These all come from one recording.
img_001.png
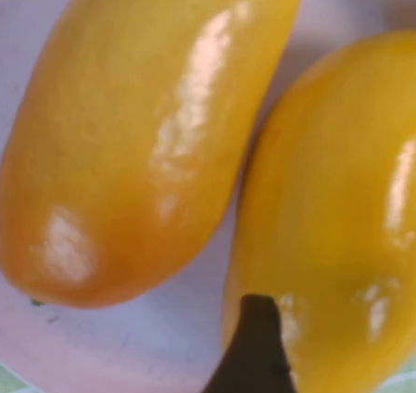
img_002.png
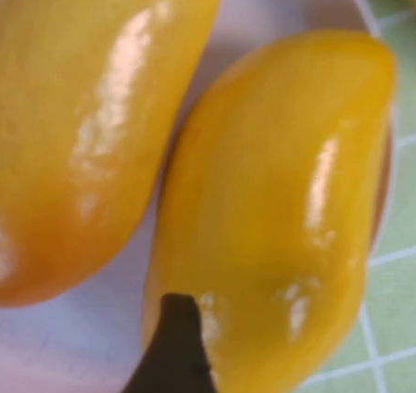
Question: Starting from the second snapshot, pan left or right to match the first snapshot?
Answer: left

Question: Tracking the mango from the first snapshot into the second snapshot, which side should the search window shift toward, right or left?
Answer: left

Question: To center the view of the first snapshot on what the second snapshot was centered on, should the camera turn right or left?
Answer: right

